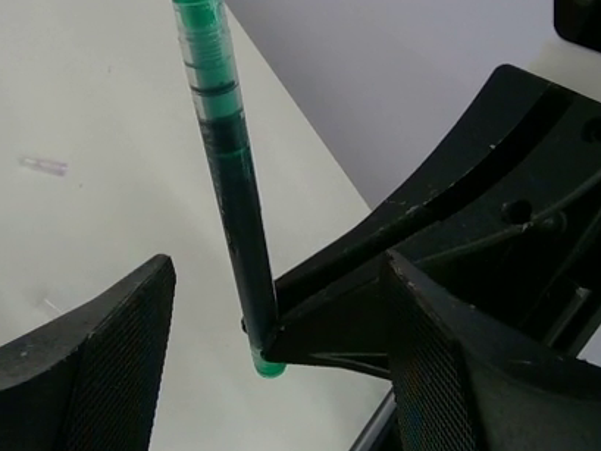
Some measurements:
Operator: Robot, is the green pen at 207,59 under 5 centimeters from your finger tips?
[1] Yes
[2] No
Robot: [2] No
